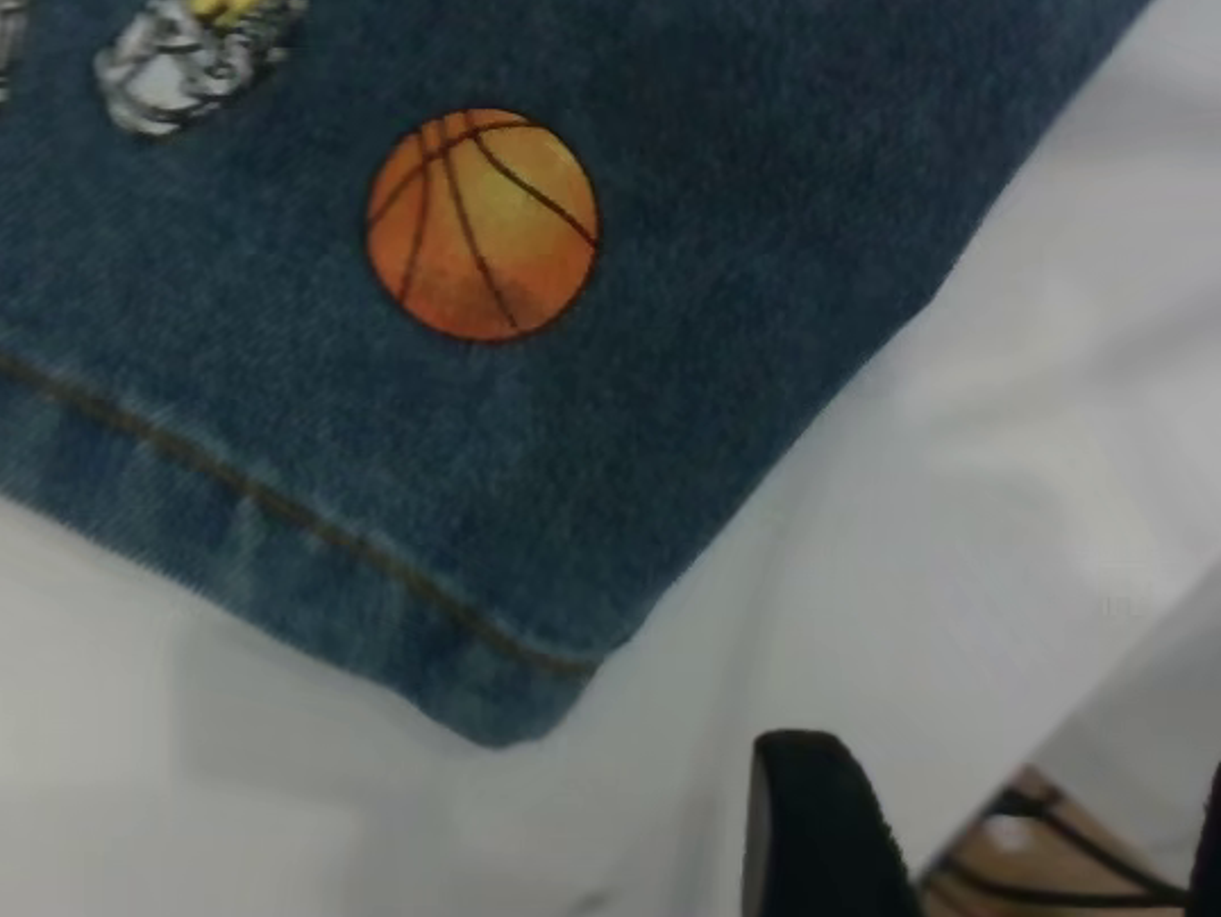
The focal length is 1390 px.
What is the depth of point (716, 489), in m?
0.18
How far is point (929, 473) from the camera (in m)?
0.19
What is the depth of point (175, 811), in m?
0.20
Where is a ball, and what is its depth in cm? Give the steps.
Location: (482, 219)
Edges: (366, 225), (598, 225)
Apparent span = 598 - 366 = 232 px
Physical span ≈ 2.9 cm
Depth = focal length * physical span / apparent span = 1390 * 2.9 / 232 = 17.4 cm
